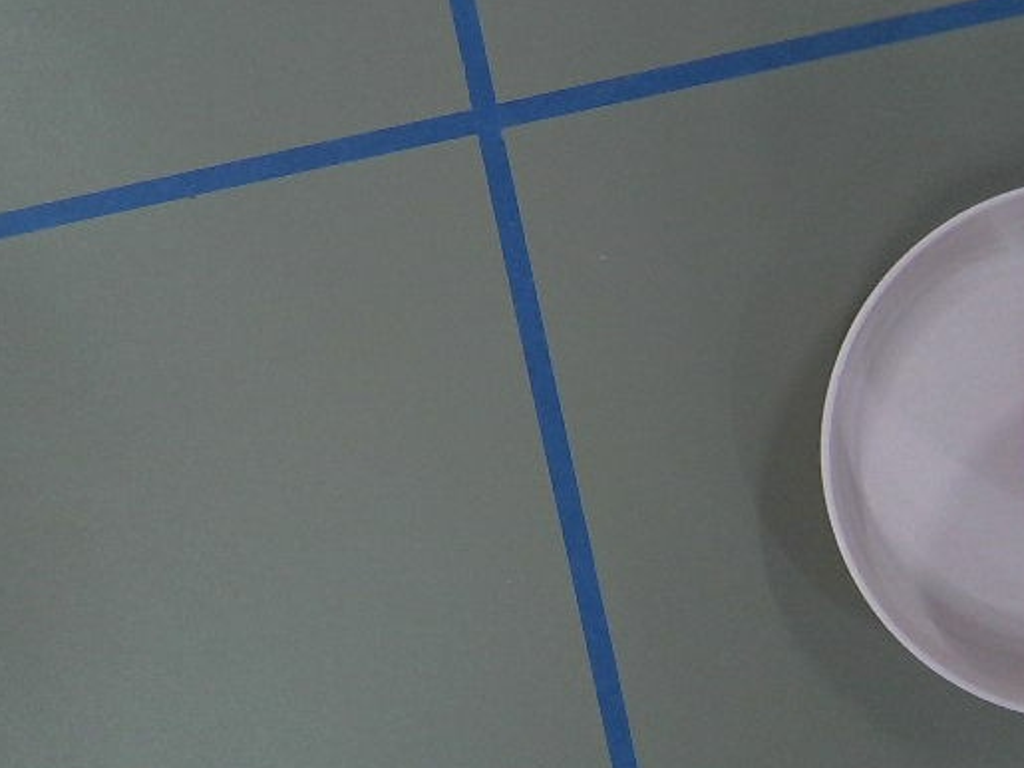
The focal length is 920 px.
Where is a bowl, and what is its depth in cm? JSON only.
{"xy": [1015, 607], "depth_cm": 35.8}
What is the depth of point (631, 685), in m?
0.371
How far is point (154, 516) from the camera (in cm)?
37.6
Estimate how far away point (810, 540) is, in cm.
36.8
